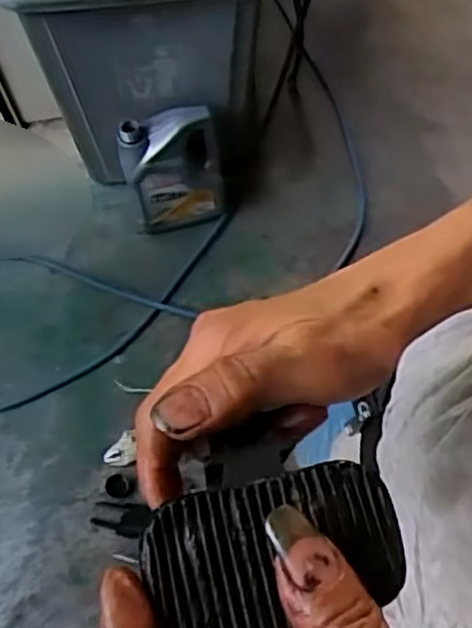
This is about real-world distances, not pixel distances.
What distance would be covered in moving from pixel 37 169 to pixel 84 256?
229 mm

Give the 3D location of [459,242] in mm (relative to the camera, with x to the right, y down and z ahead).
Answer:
(99, -32, 302)

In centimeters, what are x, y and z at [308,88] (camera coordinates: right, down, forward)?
(17.1, -53.2, 164.3)

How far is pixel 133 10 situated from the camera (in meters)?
1.064

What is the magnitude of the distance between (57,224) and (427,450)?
1.330 metres

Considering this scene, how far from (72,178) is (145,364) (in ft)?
1.569

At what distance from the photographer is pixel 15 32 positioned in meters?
1.370

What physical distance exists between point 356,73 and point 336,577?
1.664 m

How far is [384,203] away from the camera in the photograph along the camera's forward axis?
162.8cm

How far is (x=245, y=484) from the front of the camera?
0.221 meters

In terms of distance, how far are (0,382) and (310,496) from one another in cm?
125.6

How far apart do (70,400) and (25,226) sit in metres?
0.452

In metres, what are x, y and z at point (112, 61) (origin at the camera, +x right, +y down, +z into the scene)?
(-0.207, -0.426, 1.186)

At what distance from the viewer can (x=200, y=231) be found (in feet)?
4.968

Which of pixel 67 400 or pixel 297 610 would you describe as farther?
pixel 67 400

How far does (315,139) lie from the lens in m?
1.625

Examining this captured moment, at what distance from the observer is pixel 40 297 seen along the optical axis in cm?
145.4

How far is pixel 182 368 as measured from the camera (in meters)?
0.277

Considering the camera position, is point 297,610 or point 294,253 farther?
point 294,253

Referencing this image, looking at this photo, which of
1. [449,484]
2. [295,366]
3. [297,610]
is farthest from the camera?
[449,484]

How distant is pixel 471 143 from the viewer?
1643 millimetres

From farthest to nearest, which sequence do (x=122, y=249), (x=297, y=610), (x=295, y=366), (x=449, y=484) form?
(x=122, y=249) → (x=449, y=484) → (x=295, y=366) → (x=297, y=610)

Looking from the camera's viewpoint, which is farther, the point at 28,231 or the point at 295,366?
the point at 28,231
